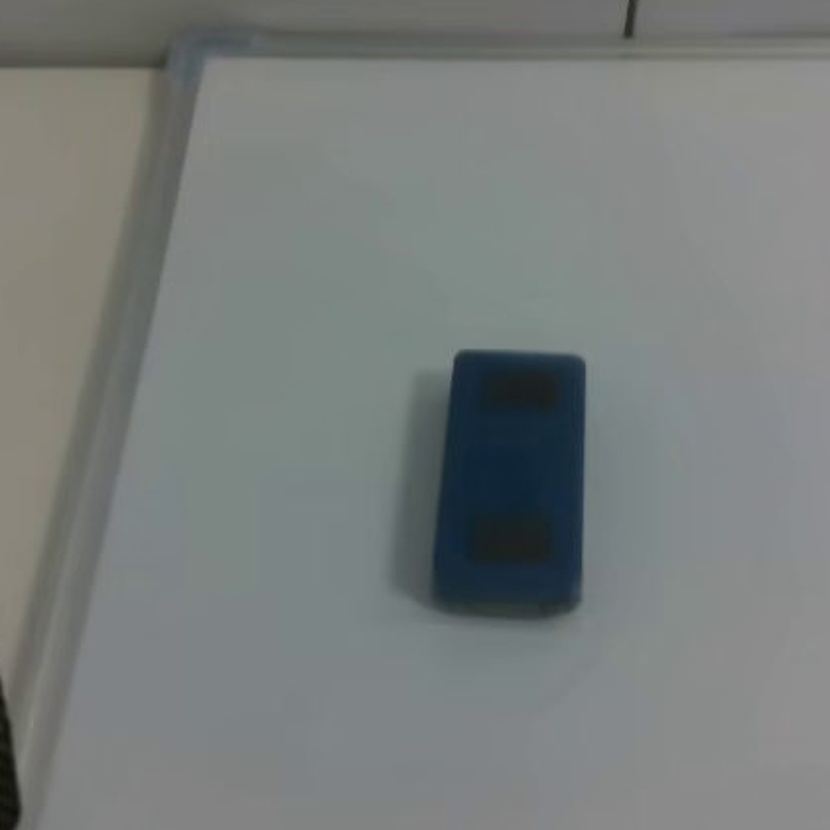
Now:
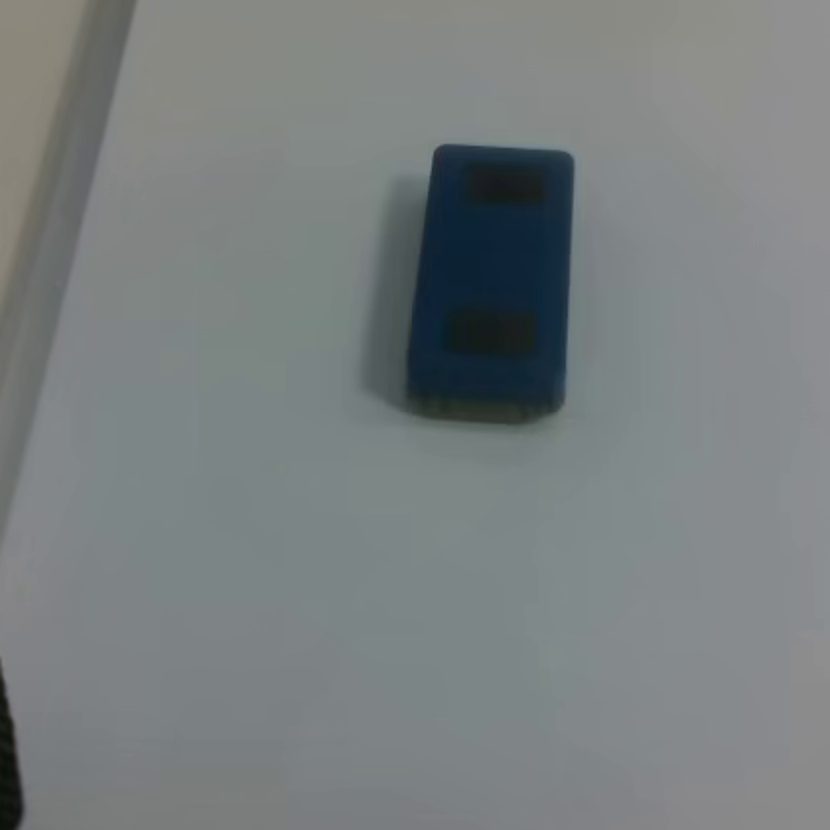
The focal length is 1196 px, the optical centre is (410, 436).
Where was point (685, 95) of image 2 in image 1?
[690, 287]
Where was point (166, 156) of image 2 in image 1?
[204, 356]
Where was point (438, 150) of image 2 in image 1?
[458, 356]
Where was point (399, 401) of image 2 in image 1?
[424, 599]
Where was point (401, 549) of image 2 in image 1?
[428, 751]
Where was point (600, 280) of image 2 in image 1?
[613, 475]
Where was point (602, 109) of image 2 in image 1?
[612, 302]
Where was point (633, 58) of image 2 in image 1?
[641, 250]
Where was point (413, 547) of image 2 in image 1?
[439, 748]
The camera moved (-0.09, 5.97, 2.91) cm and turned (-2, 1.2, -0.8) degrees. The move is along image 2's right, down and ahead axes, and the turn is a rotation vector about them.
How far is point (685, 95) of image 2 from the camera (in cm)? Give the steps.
Match in image 1: (690, 287)
Lens distortion: small
Corrected for the turn = (690, 287) rotated by (2, -1.2, 0.8) degrees = (667, 249)
Disparity in y = 249 - 95 = 154 px
Pixels from centre = 249 - 436 = -187 px
Depth = (focal length · move down - pixels from centre · move ahead) / disparity = (1196 · 5.97 - (-187) · 2.91) / 154 = (7140.12 - (-544.17)) / 154 = 7684.29 / 154 = 49.9 cm
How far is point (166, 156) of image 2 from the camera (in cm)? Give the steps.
Match in image 1: (204, 356)
Lens distortion: small
Corrected for the turn = (204, 356) rotated by (2, -1.2, 0.8) degrees = (179, 310)
Disparity in y = 310 - 156 = 154 px
Pixels from centre = 310 - 436 = -126 px
Depth = (focal length · move down - pixels from centre · move ahead) / disparity = (1196 · 5.97 - (-126) · 2.91) / 154 = (7140.12 - (-366.66)) / 154 = 7506.78 / 154 = 48.7 cm
